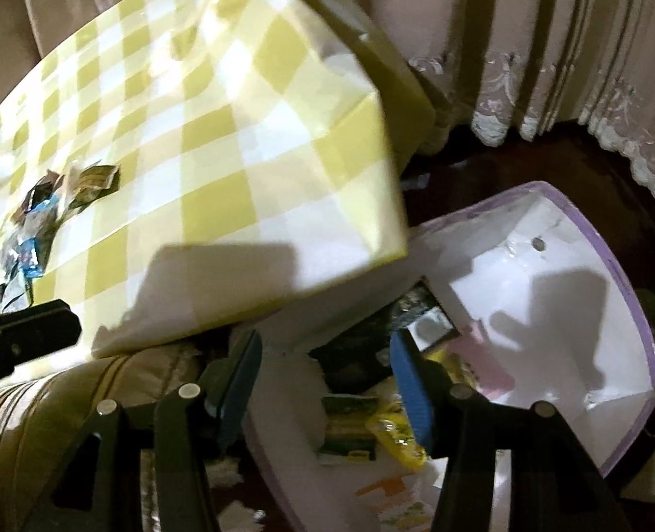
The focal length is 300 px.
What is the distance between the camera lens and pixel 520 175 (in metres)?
0.929

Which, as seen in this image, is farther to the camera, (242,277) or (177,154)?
(177,154)

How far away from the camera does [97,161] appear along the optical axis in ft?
0.886

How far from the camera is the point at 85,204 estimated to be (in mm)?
236

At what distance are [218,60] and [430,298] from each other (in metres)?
0.334

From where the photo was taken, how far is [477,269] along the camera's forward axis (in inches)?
11.90

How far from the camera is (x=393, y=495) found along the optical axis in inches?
7.96

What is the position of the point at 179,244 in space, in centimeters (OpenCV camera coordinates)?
(-10.5, -1.5, 19.3)

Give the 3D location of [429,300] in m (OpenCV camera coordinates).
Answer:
(0.090, 0.030, 0.251)

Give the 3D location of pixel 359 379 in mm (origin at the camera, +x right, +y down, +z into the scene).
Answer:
(28, 103, 254)

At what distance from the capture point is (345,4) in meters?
0.213

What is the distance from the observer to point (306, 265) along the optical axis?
176 mm

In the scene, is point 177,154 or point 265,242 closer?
point 265,242

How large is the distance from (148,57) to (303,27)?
0.345 m

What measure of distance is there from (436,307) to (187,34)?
472 mm

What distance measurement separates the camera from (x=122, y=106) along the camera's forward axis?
0.318 meters

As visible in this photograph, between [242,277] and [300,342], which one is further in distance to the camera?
[300,342]

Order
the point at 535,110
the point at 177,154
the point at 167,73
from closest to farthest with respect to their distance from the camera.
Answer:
the point at 177,154, the point at 167,73, the point at 535,110

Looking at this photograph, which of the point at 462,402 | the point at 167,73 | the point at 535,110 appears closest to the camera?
the point at 462,402

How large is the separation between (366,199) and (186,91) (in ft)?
0.946

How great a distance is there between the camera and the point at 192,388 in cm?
7.6

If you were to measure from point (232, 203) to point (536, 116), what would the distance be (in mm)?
1093

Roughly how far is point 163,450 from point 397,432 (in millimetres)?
232
